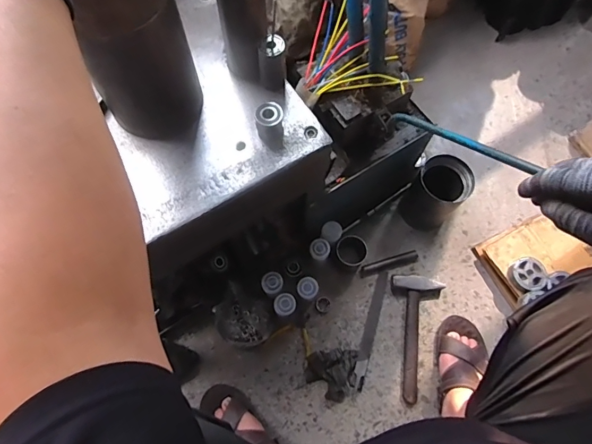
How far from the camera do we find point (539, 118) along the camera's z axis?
1.130 m

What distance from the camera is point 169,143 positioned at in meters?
0.581

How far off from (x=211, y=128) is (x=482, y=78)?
93.9cm

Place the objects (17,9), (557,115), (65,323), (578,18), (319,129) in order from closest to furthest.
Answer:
(65,323) → (17,9) → (319,129) → (557,115) → (578,18)

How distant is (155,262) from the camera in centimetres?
75.2

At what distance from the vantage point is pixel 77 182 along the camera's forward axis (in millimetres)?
228

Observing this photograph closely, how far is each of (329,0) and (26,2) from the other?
519 millimetres

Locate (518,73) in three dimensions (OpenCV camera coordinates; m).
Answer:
(0.668, -0.444, 1.185)

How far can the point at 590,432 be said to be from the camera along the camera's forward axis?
1.555ft

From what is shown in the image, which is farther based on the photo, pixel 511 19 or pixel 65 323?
pixel 511 19

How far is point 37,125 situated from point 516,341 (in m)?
0.571

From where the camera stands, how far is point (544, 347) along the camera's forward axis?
47.1cm

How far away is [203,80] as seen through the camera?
2.030ft

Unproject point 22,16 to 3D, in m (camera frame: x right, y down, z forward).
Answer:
(-0.178, -0.134, 0.264)

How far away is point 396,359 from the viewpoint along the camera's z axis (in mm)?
883

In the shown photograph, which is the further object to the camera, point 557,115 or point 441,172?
point 557,115

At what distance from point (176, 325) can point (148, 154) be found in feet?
1.495

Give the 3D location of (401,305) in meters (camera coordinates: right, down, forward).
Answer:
(0.246, 0.195, 0.929)

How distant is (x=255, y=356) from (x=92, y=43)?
26.64 inches

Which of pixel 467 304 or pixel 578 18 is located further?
pixel 578 18

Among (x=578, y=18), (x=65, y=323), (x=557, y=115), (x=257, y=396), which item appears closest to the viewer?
(x=65, y=323)

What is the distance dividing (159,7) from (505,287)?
2.942 feet

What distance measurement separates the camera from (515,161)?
45.9cm
